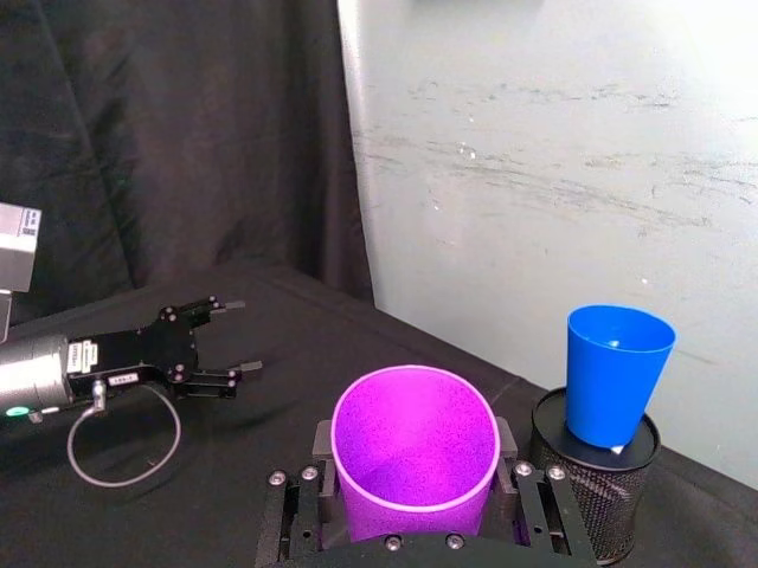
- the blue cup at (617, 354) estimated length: 9.3 centimetres.
